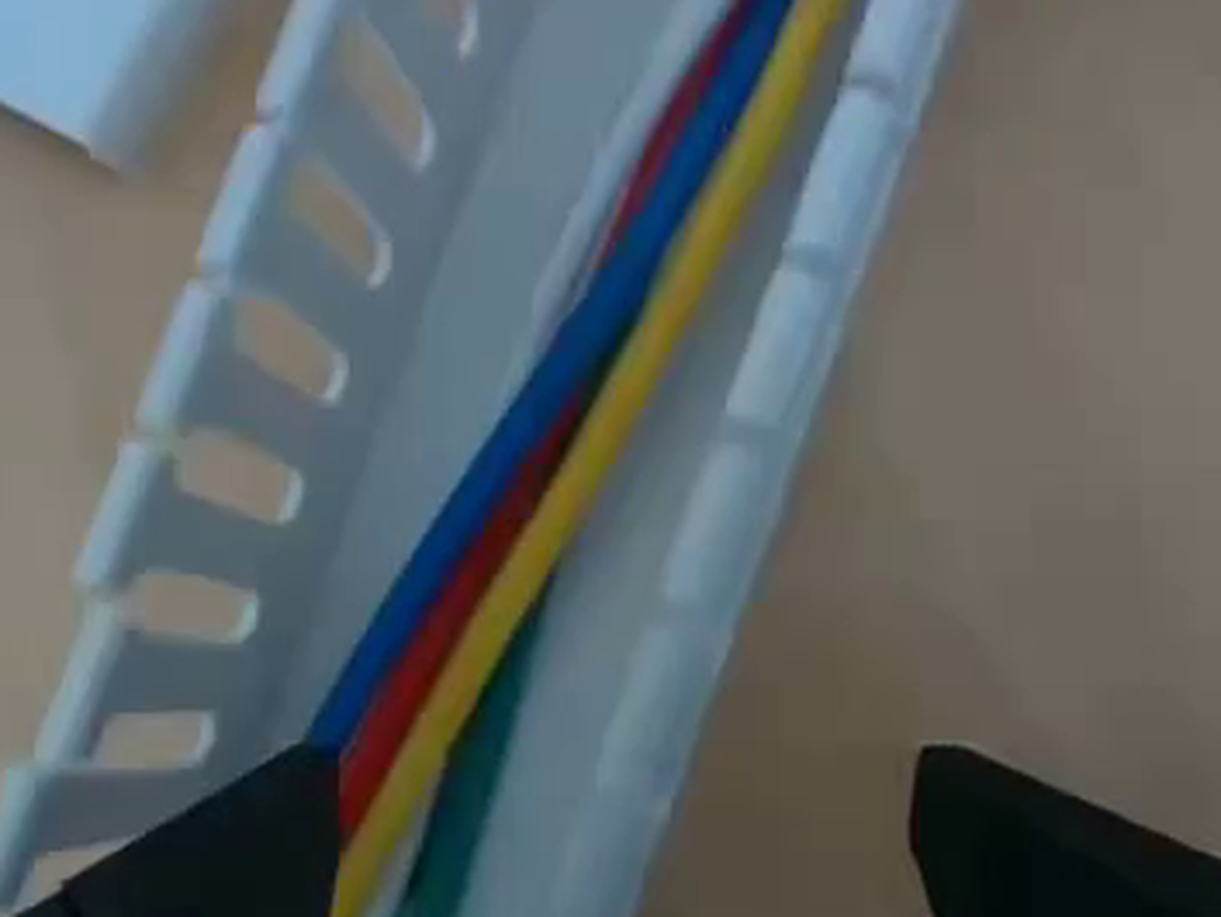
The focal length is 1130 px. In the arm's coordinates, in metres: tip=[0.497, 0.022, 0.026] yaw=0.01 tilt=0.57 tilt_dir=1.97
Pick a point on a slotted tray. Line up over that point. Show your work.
Slotted tray: at (205, 524)
Where the gripper would land: (667, 796)
Offset right in the image ≈ -0.046 m
Offset up in the image ≈ 0.028 m
Image right, in the arm's axes = (cos(yaw), sin(yaw)) = (cos(0.01), sin(0.01)) = (1.000, 0.010)
Image up, in the arm's axes = (-sin(yaw), cos(yaw)) = (-0.010, 1.000)
Move = offset right × image right + offset up × image up = -0.046 × (1.000, 0.010) + 0.028 × (-0.010, 1.000) = (-0.046, 0.028) m
New position = tip + move = (0.497, 0.022) + (-0.046, 0.028) = (0.451, 0.050) m
Distance to move = √((-0.046)² + 0.028²) = 0.054 m
Lined up already (within 0.02 m)? 0.054 ≥ 0.02, so no
